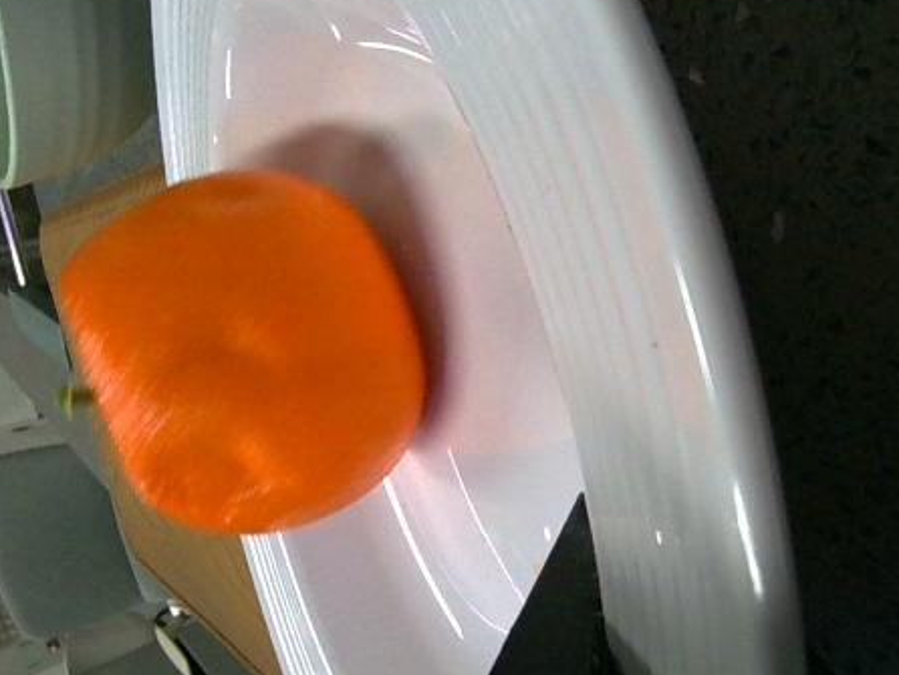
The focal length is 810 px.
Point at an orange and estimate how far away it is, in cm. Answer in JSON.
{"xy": [240, 349], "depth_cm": 13.0}
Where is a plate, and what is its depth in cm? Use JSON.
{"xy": [587, 226], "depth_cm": 6.3}
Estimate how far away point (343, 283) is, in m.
0.139
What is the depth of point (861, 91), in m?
0.094
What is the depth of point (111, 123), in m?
0.231
